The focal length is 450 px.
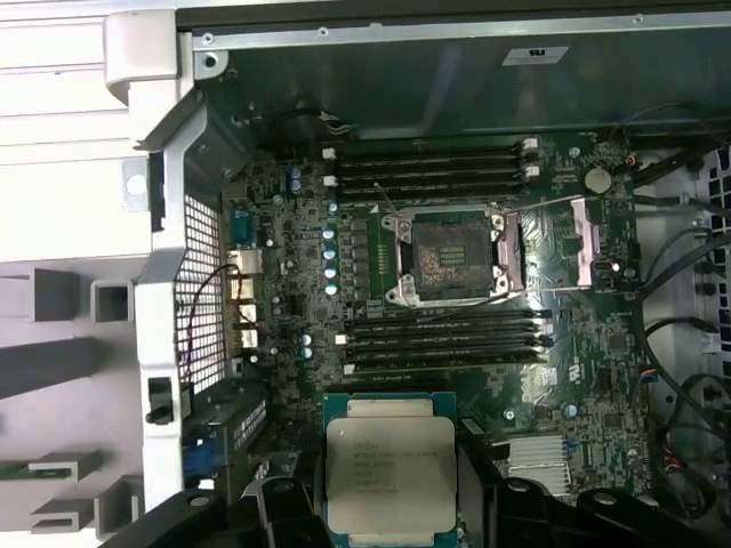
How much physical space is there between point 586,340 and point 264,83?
0.29 meters

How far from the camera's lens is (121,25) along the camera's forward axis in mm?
194

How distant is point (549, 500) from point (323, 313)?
0.808 feet

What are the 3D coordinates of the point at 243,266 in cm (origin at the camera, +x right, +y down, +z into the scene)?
(-8.4, -0.9, 31.2)

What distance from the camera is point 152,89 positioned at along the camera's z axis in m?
0.20

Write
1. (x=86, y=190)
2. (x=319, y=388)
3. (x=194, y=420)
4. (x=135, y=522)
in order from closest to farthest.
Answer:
(x=135, y=522) → (x=194, y=420) → (x=319, y=388) → (x=86, y=190)

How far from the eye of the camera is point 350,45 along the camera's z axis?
0.20m

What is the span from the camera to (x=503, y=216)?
0.34 meters

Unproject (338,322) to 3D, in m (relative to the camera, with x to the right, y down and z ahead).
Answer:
(-0.020, 0.032, 0.339)

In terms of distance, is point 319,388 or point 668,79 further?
point 319,388

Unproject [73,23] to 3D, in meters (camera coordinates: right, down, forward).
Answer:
(-0.240, -0.210, 0.367)

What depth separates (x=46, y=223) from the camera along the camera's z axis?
14.16 inches

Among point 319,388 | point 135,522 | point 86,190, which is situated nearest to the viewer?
point 135,522

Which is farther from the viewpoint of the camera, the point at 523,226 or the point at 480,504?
the point at 523,226

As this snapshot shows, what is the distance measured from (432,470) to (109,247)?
324mm

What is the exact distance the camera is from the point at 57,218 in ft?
1.18

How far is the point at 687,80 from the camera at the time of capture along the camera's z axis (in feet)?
0.87

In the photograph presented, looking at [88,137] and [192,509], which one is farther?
[88,137]

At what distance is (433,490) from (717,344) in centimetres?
32.0

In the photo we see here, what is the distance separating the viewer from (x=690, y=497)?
0.33 metres

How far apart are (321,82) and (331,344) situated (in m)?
0.18

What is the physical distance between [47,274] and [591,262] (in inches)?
15.85

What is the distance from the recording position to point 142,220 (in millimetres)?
360
